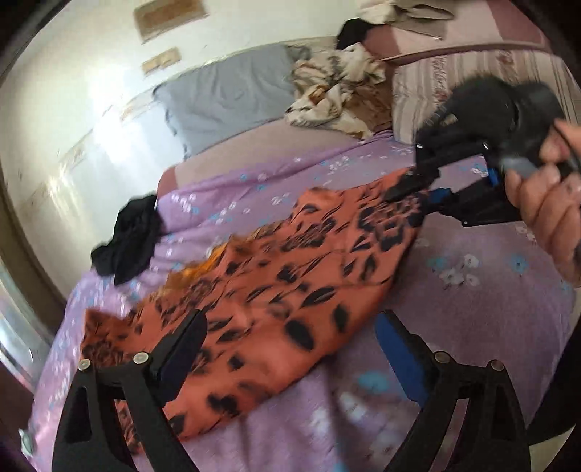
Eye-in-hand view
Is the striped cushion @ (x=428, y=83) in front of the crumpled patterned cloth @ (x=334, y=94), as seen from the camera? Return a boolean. True
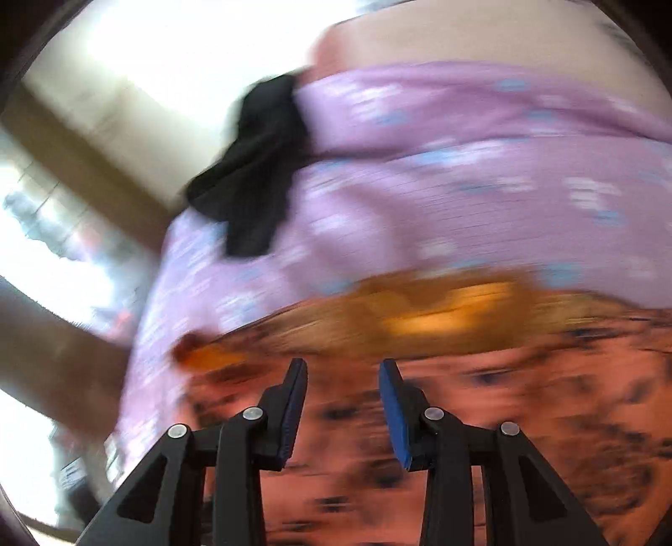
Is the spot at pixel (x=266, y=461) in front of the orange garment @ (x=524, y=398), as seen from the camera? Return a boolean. True
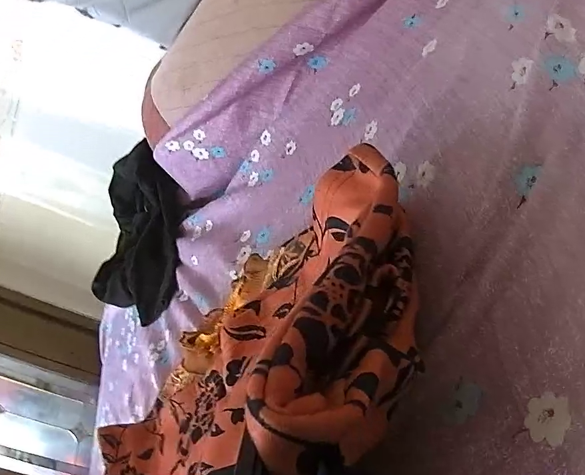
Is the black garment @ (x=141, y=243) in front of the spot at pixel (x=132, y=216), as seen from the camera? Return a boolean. True
